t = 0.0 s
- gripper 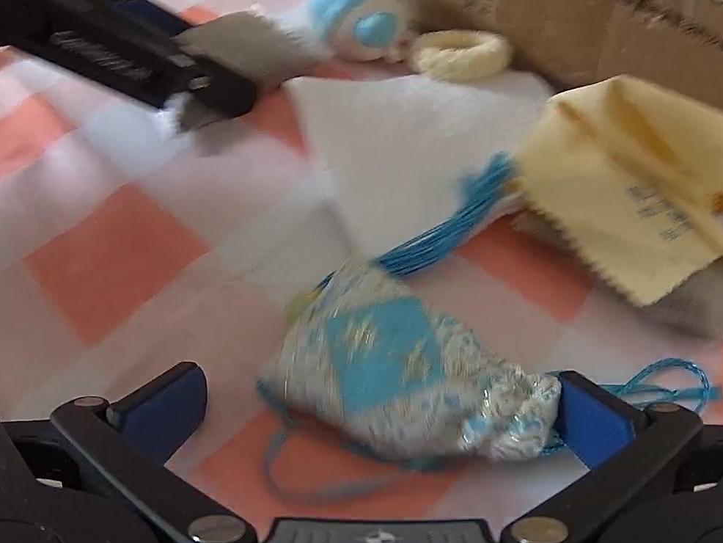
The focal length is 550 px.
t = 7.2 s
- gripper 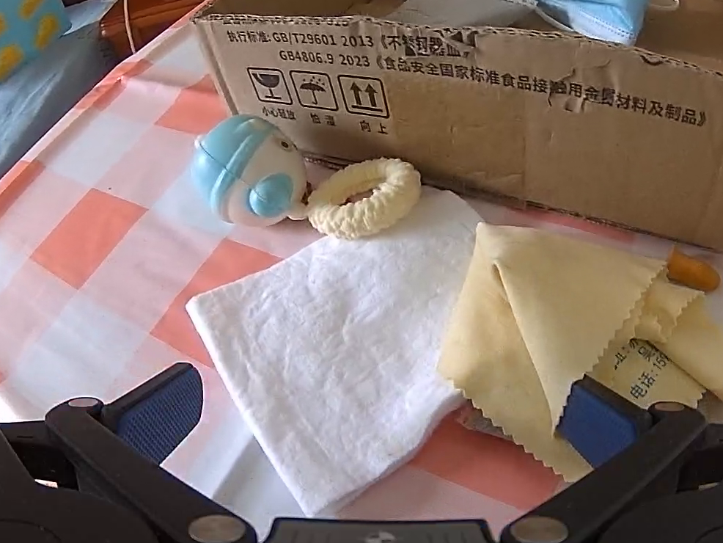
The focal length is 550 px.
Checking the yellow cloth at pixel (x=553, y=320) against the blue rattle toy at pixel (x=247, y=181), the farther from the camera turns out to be the blue rattle toy.
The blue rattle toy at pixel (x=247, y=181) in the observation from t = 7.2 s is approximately 4.8 cm in width.
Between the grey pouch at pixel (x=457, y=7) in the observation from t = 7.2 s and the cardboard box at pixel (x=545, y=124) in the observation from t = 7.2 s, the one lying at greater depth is the grey pouch.
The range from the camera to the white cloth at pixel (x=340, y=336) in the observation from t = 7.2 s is 18.4 cm.
